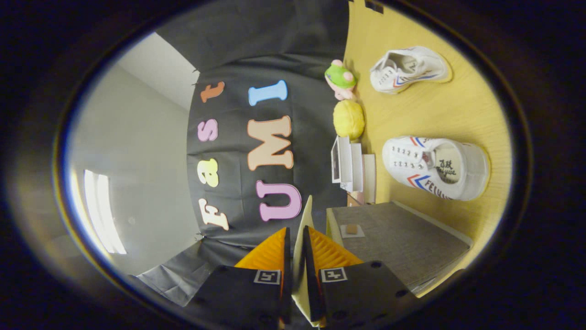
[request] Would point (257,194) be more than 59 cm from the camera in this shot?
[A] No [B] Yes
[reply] B
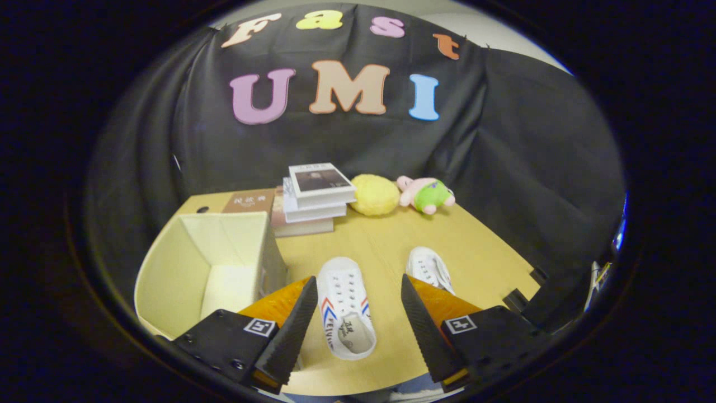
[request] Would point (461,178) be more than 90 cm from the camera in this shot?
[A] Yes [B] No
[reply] A
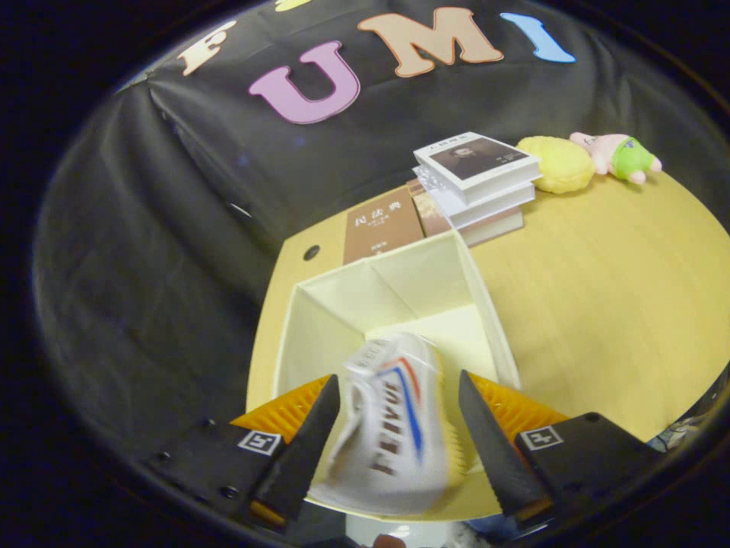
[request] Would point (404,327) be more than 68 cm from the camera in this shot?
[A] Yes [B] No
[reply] B
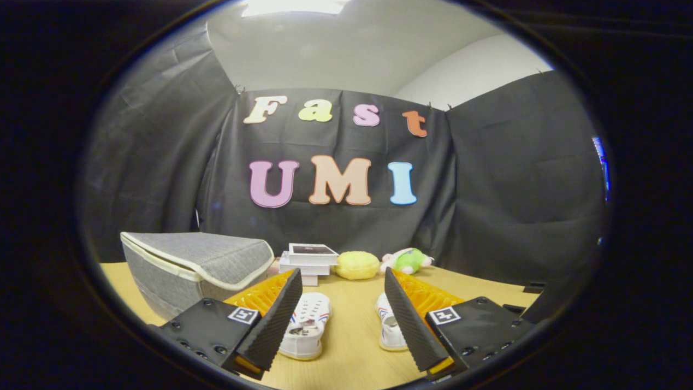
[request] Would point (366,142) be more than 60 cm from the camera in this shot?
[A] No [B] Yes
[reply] B
